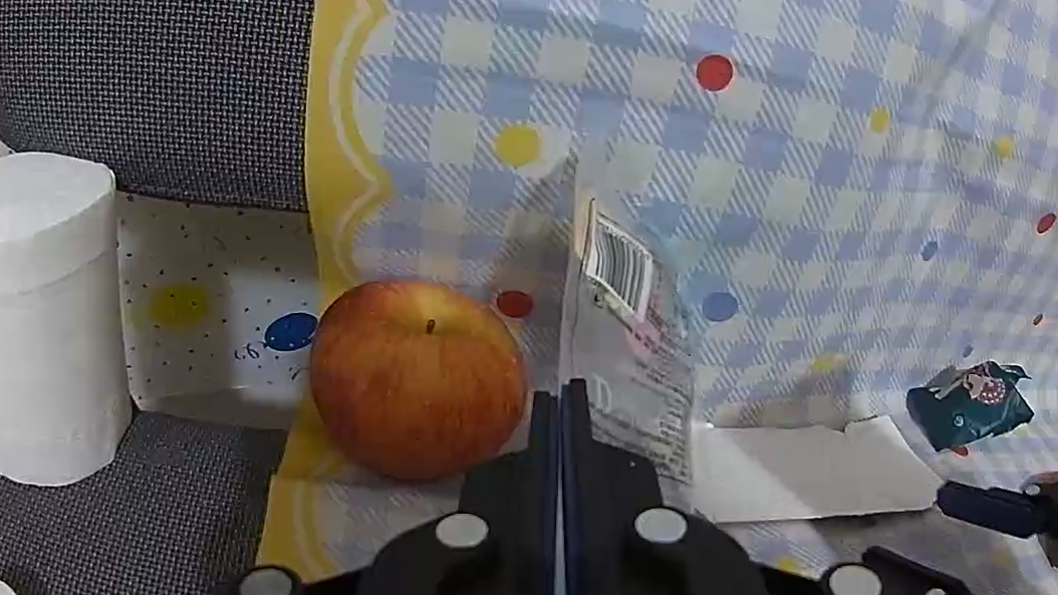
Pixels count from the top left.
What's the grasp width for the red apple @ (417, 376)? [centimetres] about 8.0 centimetres
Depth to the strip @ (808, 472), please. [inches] about 10.7 inches
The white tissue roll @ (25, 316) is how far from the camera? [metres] about 0.136 metres
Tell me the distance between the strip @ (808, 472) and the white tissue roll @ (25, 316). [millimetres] about 325 millimetres
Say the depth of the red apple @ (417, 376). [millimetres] about 197 millimetres
